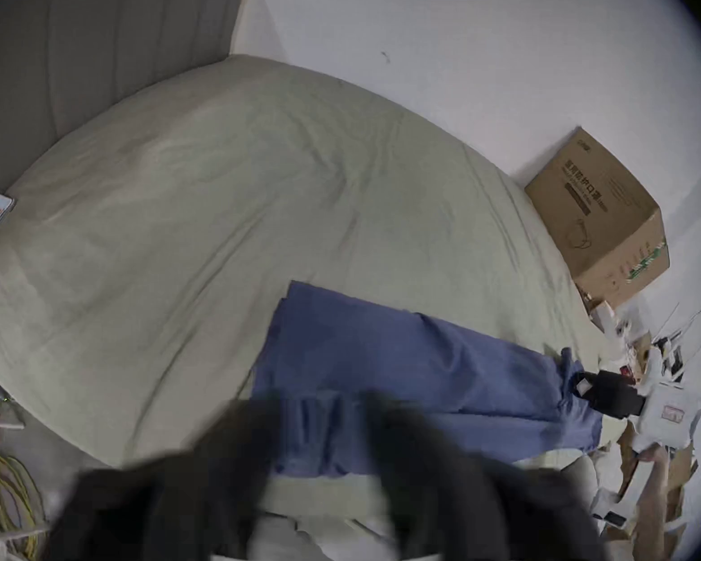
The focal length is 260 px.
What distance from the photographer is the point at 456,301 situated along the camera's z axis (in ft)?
1.099

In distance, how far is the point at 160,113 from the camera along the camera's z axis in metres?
0.311

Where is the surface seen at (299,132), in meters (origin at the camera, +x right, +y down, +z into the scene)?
(-0.087, -0.273, 0.415)

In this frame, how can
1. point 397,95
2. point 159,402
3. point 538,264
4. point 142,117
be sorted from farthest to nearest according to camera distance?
point 397,95, point 538,264, point 142,117, point 159,402

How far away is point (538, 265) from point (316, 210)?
61.2cm

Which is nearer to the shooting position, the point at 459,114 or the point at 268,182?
the point at 268,182

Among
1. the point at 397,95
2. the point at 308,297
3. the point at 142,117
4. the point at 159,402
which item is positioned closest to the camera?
the point at 159,402

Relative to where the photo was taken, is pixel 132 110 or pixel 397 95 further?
pixel 397 95

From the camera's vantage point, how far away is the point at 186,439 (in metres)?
0.134

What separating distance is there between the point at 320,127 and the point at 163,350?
0.480m

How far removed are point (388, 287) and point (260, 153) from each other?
0.268 m

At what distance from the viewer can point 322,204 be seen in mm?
323

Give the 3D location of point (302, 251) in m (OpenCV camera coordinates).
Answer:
(-0.051, -0.031, 0.269)

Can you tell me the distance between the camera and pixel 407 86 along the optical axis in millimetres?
824

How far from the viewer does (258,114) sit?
40.7cm

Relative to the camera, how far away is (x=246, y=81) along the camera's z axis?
0.505 m

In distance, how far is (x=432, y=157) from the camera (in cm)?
62.3

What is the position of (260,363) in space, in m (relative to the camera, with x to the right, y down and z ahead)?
(-0.071, 0.067, 0.188)

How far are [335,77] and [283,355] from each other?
1.058 m

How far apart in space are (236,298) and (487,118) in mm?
1214

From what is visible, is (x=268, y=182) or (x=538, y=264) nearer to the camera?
(x=268, y=182)

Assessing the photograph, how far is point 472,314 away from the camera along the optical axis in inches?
13.28

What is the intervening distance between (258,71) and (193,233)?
709mm
